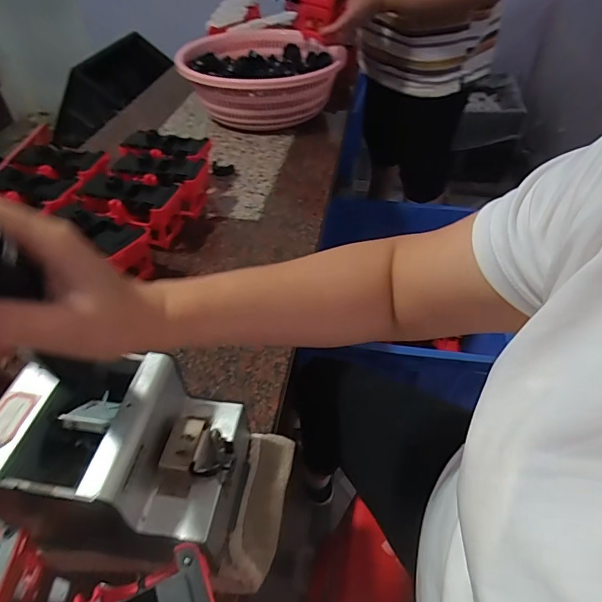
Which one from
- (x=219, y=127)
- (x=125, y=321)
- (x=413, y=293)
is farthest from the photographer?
(x=219, y=127)

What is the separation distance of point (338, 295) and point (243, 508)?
0.766ft

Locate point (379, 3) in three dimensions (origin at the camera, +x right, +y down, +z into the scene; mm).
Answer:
(168, -640, 923)

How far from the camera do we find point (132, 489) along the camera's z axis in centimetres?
34.1

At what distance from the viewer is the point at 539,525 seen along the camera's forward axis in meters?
0.19

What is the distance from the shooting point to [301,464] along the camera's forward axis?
2.965ft

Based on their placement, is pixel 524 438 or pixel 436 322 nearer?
pixel 524 438

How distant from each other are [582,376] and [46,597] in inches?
17.56

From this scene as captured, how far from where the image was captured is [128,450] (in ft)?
1.03

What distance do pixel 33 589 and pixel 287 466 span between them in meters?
0.24

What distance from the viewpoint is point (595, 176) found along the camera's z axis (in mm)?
213

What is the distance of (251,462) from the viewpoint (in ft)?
1.44

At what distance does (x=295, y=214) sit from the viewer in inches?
30.82

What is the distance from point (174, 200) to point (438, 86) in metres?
0.75

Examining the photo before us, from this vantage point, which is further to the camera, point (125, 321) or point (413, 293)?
point (413, 293)

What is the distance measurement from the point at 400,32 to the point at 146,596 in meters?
1.12

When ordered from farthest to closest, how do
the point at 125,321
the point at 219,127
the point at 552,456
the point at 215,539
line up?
1. the point at 219,127
2. the point at 215,539
3. the point at 125,321
4. the point at 552,456

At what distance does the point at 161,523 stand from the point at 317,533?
0.82 m

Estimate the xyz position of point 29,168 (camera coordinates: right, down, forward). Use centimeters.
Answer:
(-46.1, -22.5, 72.8)

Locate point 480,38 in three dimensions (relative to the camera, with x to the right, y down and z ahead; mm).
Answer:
(419, -612, 998)

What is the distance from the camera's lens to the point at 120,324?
0.780 ft

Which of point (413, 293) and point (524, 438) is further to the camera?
point (413, 293)

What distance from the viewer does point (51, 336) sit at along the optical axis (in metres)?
0.20
